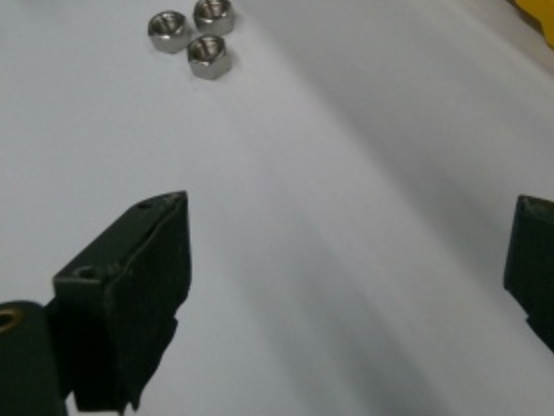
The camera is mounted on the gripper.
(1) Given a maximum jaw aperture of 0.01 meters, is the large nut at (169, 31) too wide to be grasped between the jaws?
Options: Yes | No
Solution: Yes
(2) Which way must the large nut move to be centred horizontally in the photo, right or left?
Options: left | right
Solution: right
